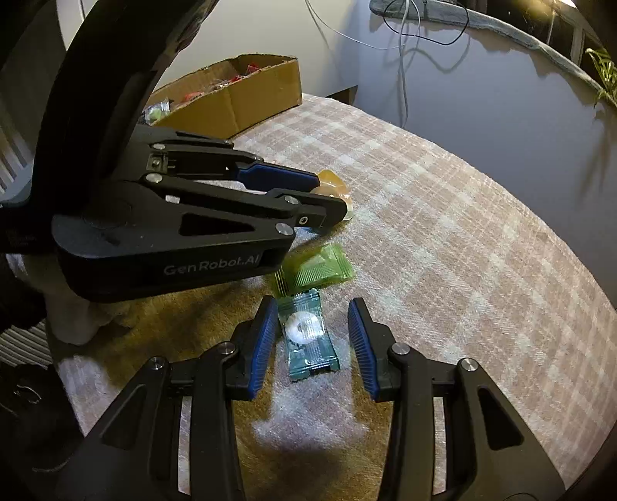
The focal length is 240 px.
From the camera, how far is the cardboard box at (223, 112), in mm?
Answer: It's about 204 millimeters away.
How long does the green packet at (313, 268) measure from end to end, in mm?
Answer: It comes to about 45 millimeters.
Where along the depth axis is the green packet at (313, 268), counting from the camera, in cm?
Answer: I'd say 13.9 centimeters.
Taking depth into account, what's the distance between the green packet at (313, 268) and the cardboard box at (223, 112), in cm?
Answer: Somewhere around 18.5 centimeters.
